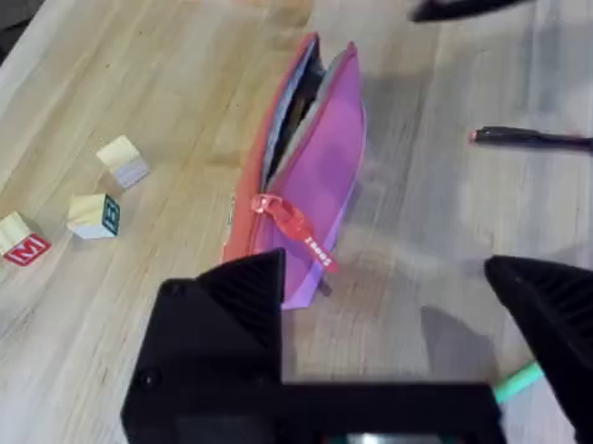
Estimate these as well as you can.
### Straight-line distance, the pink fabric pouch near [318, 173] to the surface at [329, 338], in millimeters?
126 mm

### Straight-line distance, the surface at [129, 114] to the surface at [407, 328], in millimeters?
332 mm

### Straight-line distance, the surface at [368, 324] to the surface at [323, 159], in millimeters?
131 mm

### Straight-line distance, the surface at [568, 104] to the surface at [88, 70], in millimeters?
478 mm

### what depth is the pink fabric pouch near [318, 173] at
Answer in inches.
13.0 in

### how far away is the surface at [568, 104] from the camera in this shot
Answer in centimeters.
42.0 cm

